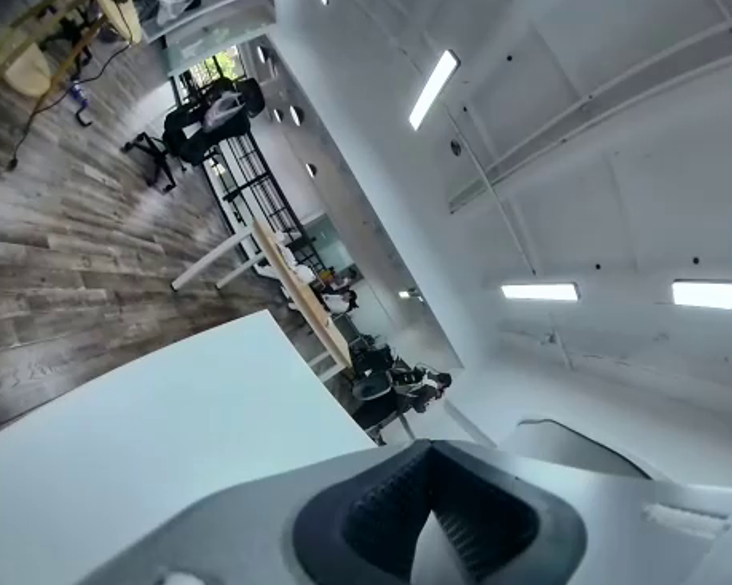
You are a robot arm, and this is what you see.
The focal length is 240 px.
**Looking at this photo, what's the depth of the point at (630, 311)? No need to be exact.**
1.5 m

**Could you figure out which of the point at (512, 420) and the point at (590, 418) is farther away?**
The point at (512, 420)

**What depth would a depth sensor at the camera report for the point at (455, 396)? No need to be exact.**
3.5 m

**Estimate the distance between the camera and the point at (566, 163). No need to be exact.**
1.6 m

